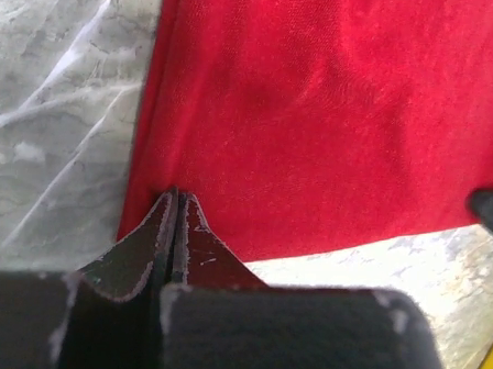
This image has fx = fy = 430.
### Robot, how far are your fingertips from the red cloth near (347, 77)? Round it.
3 inches.

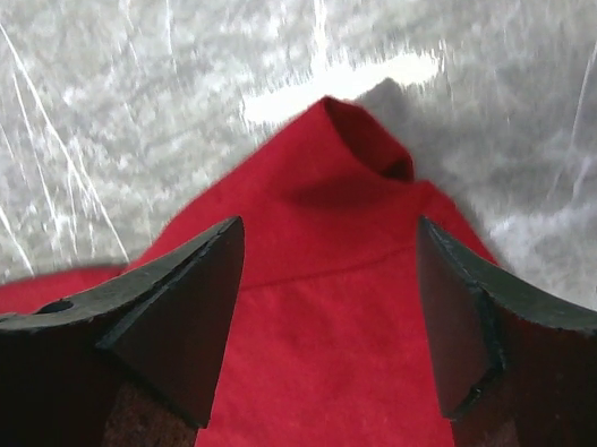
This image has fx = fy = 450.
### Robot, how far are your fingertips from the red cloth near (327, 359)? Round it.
4 inches.

